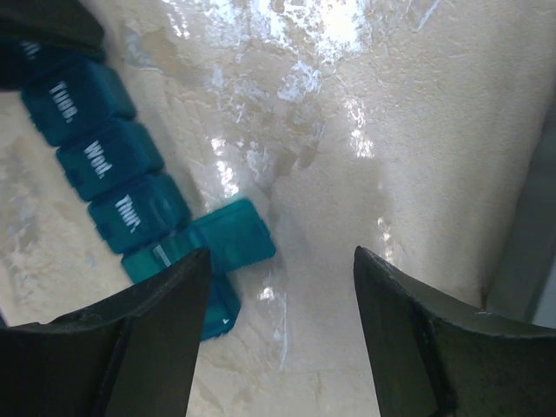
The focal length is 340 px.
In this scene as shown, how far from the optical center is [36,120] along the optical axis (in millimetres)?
153

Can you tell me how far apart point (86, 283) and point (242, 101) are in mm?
138

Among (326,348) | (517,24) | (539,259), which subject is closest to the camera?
(539,259)

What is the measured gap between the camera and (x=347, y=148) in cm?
16.7

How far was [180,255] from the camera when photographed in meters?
0.164

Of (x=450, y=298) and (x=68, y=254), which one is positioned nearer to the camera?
(x=450, y=298)

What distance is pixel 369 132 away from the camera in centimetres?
16.4

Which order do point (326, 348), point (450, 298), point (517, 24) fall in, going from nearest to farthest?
point (450, 298) < point (517, 24) < point (326, 348)

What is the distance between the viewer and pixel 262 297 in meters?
0.188

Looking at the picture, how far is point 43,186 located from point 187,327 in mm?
135

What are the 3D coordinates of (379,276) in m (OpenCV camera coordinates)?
(0.031, 0.020, 0.110)

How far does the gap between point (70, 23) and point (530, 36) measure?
7.64 inches

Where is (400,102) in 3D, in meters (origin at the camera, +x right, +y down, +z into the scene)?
(0.054, -0.052, 0.160)

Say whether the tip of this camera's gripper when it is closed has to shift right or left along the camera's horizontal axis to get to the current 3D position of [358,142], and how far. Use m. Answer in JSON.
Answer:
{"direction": "right", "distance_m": 0.037}

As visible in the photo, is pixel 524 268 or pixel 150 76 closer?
pixel 524 268

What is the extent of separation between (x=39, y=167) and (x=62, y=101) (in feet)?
0.179

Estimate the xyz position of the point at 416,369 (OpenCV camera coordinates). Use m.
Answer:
(0.031, 0.036, 0.079)

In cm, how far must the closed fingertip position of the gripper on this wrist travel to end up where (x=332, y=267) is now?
4.2

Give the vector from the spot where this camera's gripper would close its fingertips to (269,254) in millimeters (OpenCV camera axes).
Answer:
(-6, 1, 14)

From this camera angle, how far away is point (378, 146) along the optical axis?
165mm

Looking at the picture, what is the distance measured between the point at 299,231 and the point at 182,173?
0.067 meters

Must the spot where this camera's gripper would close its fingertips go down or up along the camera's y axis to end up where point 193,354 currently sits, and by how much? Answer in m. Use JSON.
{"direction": "down", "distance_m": 0.032}

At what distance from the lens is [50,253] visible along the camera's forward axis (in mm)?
195

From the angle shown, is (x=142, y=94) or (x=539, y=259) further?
(x=142, y=94)

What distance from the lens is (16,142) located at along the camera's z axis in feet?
0.598

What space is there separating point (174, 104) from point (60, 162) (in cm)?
5.9

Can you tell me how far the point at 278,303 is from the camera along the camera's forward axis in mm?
188
